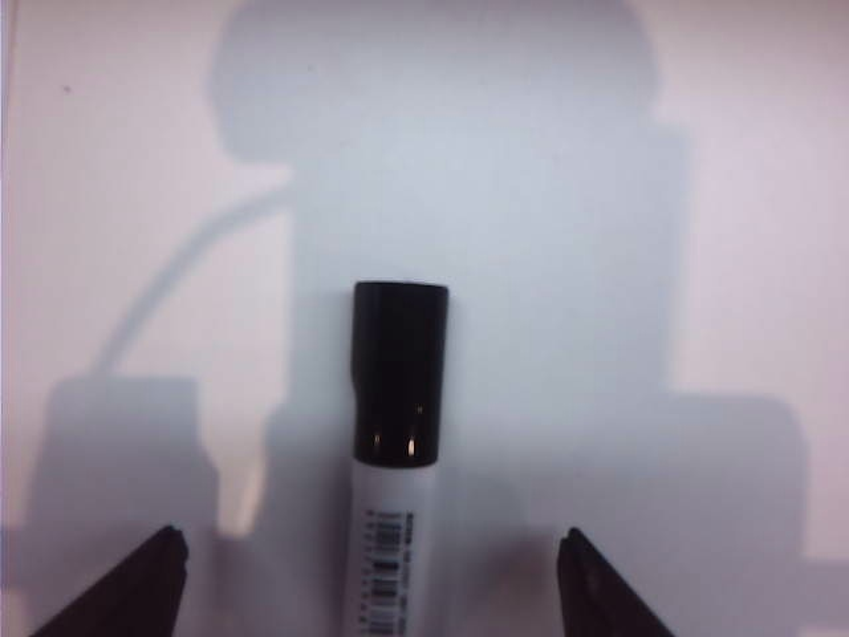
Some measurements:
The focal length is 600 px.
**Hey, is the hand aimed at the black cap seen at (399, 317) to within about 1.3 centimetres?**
Nope.

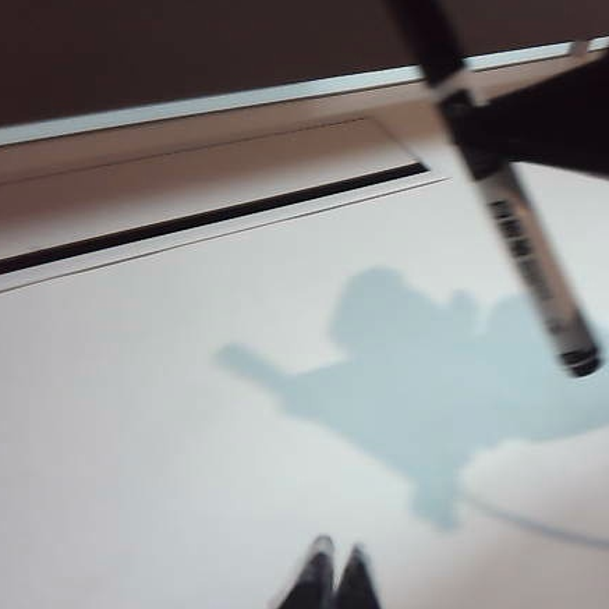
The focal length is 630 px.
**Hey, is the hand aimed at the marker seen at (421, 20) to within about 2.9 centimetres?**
Nope.

